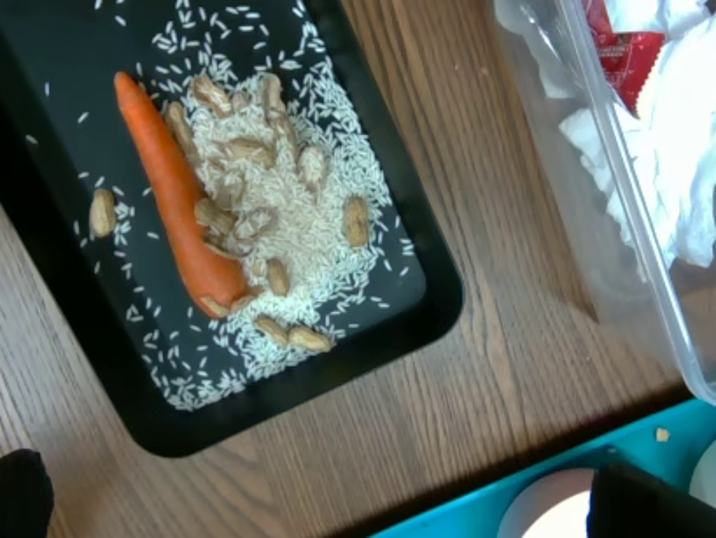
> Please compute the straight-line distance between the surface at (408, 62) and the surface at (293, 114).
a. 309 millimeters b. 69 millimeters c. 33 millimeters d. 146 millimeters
b. 69 millimeters
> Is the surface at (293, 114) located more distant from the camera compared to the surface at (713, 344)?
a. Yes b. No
b. No
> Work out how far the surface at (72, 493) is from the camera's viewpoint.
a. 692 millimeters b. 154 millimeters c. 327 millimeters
c. 327 millimeters
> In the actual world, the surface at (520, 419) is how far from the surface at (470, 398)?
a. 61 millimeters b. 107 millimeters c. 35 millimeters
c. 35 millimeters
